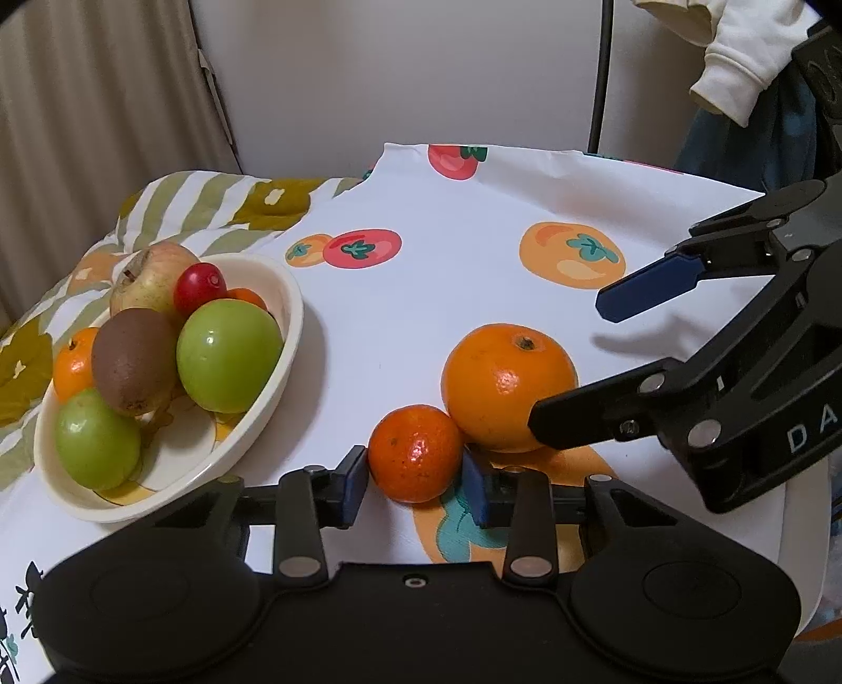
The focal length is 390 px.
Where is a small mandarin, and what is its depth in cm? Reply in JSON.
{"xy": [414, 454], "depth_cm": 13.9}
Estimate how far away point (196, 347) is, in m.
0.159
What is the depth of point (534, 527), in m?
0.076
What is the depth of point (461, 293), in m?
0.243
